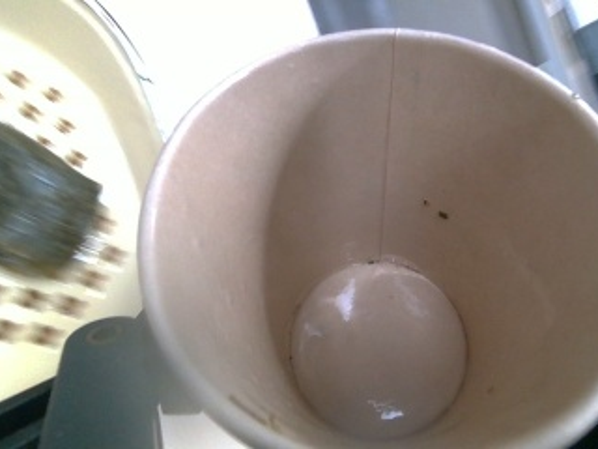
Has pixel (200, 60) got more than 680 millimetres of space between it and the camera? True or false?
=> False
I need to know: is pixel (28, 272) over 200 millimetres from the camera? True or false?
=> False
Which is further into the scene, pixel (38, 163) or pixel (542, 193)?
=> pixel (38, 163)
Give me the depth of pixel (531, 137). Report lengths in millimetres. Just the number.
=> 90
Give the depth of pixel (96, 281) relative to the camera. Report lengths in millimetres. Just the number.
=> 151
